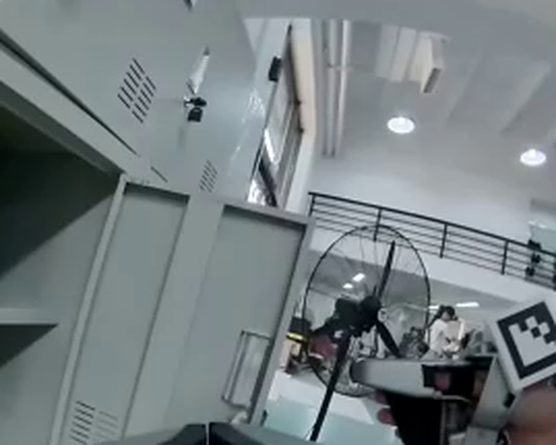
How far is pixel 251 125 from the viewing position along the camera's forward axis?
1100 millimetres

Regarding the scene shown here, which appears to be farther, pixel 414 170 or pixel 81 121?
pixel 414 170

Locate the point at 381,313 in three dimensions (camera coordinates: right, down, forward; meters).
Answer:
(0.463, 0.387, 1.335)

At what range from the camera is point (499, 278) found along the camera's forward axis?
18.335 ft

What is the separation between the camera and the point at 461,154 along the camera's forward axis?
232.54 inches

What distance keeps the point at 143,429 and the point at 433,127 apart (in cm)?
667.7

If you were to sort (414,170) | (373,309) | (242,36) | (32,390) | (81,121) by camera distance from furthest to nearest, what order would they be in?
(414,170) → (373,309) → (242,36) → (32,390) → (81,121)

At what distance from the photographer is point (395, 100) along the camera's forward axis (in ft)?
17.459

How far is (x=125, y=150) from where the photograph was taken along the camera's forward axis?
0.370 metres

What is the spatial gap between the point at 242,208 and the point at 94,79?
225mm

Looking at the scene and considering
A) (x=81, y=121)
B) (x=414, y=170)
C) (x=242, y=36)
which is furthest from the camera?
(x=414, y=170)

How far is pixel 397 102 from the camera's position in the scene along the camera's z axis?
5365 mm

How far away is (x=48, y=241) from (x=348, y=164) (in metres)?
6.097

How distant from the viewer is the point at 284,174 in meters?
5.414

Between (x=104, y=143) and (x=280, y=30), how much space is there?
2679 mm

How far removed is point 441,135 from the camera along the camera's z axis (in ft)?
19.958

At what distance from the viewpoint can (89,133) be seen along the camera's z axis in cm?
30.5

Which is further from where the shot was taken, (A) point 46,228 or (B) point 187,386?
(A) point 46,228

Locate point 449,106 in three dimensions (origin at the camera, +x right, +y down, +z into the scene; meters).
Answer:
(2.901, -1.972, 5.079)

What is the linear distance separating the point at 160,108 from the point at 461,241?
650.2 cm

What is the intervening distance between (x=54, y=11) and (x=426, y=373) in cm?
45.8

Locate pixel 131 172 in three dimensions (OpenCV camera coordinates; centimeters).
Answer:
(-19.4, -7.2, 39.0)

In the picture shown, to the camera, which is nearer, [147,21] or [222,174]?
[147,21]
